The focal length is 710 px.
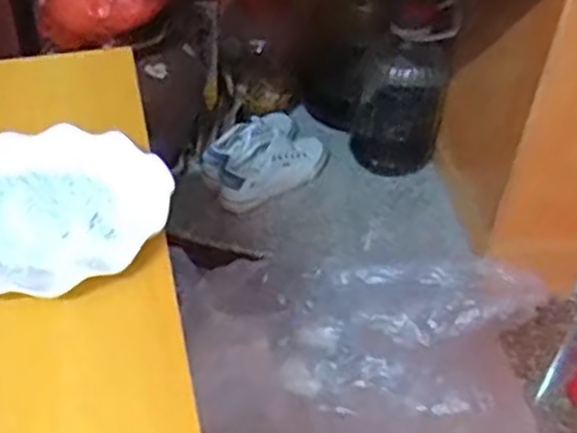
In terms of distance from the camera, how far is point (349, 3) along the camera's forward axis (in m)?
1.32

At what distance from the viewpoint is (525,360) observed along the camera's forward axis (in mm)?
1145

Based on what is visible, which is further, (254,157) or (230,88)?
(230,88)

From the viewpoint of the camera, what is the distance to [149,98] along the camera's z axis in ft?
4.31

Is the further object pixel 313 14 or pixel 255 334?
pixel 313 14

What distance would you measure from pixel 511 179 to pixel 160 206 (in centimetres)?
93.7

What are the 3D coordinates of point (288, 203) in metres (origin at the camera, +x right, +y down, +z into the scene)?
(-0.002, -0.022, 1.300)

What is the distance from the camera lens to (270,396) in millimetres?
912

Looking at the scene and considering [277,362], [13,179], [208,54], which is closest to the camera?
[13,179]

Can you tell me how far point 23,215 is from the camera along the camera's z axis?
0.52m

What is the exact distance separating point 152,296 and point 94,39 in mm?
801

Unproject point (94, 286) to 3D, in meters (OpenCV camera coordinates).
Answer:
(-0.134, 0.049, 0.477)

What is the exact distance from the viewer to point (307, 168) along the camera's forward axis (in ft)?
4.45

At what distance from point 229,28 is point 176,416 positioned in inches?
46.35

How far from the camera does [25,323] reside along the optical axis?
1.481ft

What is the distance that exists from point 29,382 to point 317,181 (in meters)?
0.97

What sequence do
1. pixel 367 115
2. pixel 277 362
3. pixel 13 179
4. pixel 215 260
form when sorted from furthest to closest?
pixel 367 115, pixel 215 260, pixel 277 362, pixel 13 179

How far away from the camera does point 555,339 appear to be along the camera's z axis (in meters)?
1.20

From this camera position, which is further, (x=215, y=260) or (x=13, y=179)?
(x=215, y=260)

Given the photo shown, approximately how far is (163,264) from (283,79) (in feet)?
3.47

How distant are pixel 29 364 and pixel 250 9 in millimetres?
1114

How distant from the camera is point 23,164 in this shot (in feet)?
1.84

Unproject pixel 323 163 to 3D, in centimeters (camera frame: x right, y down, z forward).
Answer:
(6.5, -10.1, 140.6)
